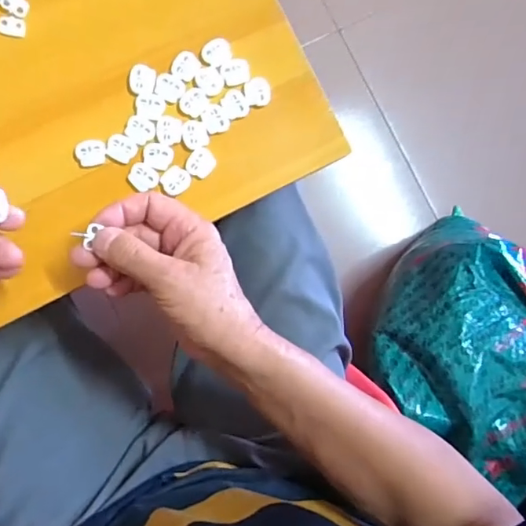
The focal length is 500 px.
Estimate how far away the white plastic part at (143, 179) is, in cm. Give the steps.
Endpoints: (131, 168), (157, 186)
Real size ~ 2.4 cm
Size in the image = sqrt((157 - 131)**2 + (186 - 168)**2) = 32 px
Depth = focal length * real size / size in the image = 500 * 2.4 / 32 = 37.5 cm
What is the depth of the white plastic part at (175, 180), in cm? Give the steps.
Endpoints: (163, 190), (187, 171)
Real size ~ 2.4 cm
Size in the image = sqrt((187 - 163)**2 + (190 - 171)**2) = 31 px
Depth = focal length * real size / size in the image = 500 * 2.4 / 31 = 38.7 cm
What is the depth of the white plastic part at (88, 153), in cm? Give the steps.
Endpoints: (73, 153), (106, 153)
Real size ~ 2.5 cm
Size in the image = 106 - 73 = 33 px
Depth = focal length * real size / size in the image = 500 * 2.5 / 33 = 37.9 cm
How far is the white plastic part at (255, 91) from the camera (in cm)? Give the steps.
Endpoints: (257, 76), (257, 107)
Real size ~ 2.4 cm
Size in the image = 107 - 76 = 31 px
Depth = focal length * real size / size in the image = 500 * 2.4 / 31 = 38.7 cm
